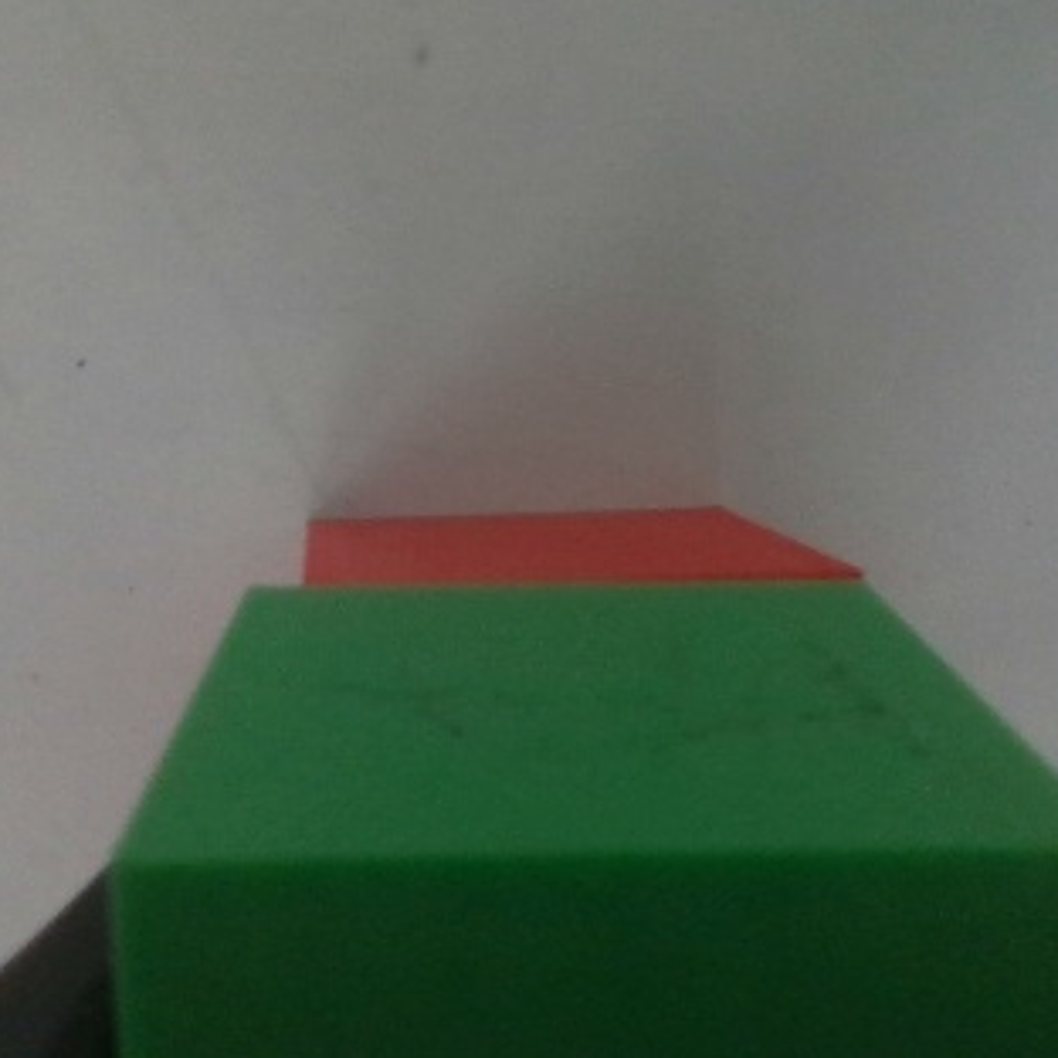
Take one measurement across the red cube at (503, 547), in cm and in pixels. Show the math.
True span: about 5.7 cm
Endpoints: (306, 550), (801, 543)
Span in the image = sqrt((801 - 306)^2 + (550 - 543)^2) = 495 px
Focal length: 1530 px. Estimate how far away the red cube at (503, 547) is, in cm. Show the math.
Depth = focal length * true span / span in the image = 1530 * 5.7 / 495 = 17.6 cm
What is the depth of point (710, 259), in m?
0.177
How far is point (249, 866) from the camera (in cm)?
8.3
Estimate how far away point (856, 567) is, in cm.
18.2
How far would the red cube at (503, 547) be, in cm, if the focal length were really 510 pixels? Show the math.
Depth = focal length * true span / span in the image = 510 * 5.7 / 495 = 5.9 cm
